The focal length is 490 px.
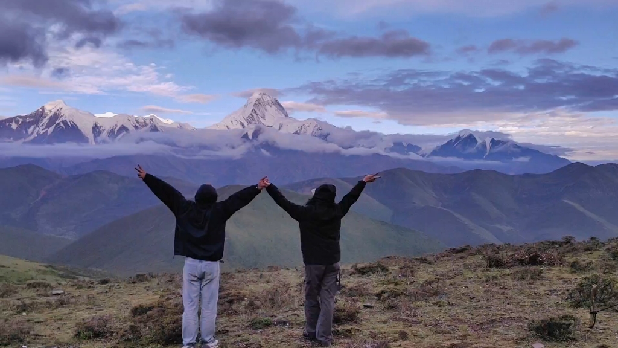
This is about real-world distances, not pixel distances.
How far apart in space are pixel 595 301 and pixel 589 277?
2.81m

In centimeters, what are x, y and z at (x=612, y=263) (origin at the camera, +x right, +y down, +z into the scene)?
(1115, 330, 1784)

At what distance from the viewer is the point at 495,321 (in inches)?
455

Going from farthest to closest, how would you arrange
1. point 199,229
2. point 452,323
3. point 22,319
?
1. point 22,319
2. point 452,323
3. point 199,229

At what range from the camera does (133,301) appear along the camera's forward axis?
1758 cm

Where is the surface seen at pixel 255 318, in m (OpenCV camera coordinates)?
(-1.39, 3.77, 12.64)

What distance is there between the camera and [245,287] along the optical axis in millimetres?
19094

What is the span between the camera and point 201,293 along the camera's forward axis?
992 cm

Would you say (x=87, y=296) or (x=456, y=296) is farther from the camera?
(x=87, y=296)

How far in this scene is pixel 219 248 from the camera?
32.7 ft

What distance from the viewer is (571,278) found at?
15.9 metres

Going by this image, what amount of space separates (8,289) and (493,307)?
19.7m

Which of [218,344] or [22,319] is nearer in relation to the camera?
[218,344]

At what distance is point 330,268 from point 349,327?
84.9 inches

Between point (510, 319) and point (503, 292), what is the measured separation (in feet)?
9.84

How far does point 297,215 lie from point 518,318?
6.05 meters

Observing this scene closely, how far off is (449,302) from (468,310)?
96cm

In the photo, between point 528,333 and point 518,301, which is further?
point 518,301

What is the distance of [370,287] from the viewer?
1692cm

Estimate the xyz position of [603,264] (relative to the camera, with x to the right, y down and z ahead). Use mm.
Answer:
(10677, 3296, 17609)

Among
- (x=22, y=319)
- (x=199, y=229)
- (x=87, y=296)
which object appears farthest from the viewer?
(x=87, y=296)

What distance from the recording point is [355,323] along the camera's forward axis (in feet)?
39.2

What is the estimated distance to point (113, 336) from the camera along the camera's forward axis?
458 inches
